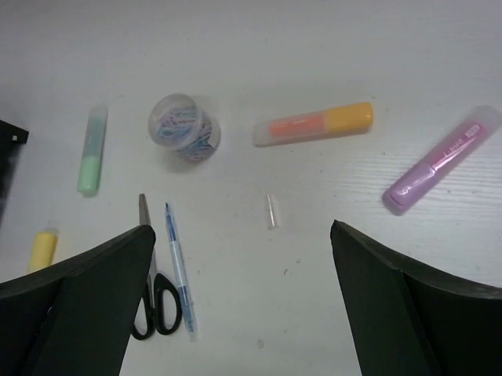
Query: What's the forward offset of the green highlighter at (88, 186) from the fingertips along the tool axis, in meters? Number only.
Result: 0.163
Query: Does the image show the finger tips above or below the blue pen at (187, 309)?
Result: above
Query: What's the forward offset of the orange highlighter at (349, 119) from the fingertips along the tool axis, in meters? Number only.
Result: 0.155
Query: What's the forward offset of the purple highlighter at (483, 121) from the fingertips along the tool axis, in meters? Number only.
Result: 0.129
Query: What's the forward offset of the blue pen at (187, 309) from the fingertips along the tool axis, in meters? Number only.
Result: 0.026
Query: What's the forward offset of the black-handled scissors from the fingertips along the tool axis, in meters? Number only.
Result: 0.052
